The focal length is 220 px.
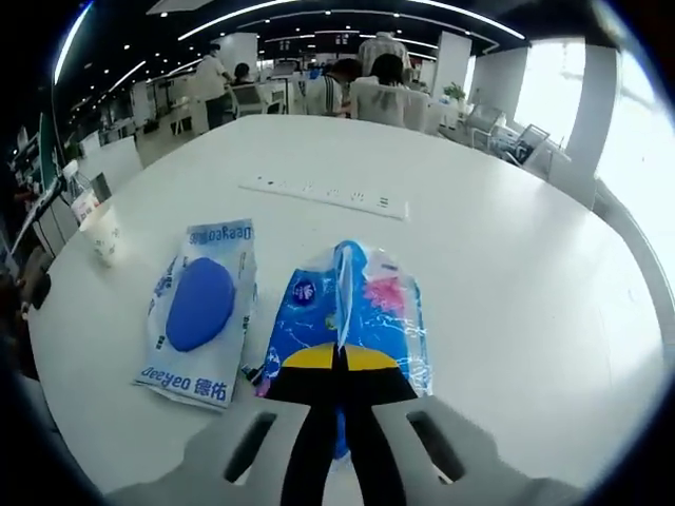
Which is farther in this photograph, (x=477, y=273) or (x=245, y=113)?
(x=245, y=113)

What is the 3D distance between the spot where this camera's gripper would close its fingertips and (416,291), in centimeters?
4.7

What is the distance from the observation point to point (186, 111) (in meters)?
3.169

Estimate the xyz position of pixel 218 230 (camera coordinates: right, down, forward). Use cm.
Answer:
(-14.6, -2.2, 24.0)

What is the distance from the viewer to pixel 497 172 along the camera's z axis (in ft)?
1.772

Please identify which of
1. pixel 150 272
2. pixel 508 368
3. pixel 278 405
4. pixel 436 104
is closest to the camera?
pixel 278 405

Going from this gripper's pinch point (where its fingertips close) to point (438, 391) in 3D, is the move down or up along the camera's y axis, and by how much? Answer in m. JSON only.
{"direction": "down", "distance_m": 0.066}

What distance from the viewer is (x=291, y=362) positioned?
3.35 inches

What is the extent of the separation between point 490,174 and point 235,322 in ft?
2.251

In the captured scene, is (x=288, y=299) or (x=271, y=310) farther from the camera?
(x=271, y=310)

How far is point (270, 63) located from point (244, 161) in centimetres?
343.3

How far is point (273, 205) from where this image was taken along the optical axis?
32.2 centimetres

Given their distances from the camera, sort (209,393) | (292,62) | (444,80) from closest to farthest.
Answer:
1. (209,393)
2. (292,62)
3. (444,80)

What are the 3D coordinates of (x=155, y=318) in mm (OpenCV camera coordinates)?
(-190, 72, 162)

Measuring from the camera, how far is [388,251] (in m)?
0.265

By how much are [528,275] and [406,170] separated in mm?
321

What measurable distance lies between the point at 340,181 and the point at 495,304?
309 millimetres

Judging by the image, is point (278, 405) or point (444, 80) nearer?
point (278, 405)

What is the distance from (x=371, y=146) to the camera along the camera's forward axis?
0.540 m

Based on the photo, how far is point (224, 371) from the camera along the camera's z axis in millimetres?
141

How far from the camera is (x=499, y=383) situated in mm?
145

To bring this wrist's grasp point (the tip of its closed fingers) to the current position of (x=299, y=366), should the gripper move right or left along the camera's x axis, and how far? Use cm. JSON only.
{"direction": "left", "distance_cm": 2.9}

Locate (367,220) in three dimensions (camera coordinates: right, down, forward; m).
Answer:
(0.037, -0.039, 0.305)

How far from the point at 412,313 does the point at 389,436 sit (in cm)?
8.5

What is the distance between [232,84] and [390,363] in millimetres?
3093

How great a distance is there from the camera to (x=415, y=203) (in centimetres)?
34.6

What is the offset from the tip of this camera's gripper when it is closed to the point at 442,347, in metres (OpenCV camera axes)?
(0.084, 0.037, 0.051)
